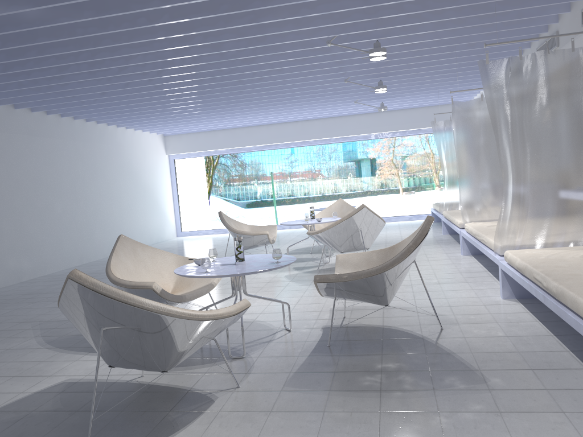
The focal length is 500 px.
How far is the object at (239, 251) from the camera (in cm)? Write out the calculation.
Endpoints: (238, 236), (240, 262)
Physical size ≈ 17.4 cm
Size in the image = √((240 - 238)² + (262 - 236)²) = 26 px
Distance from the camera = focal length × physical size / size in the image = 500 × 17.4 / 26 = 334.6 cm
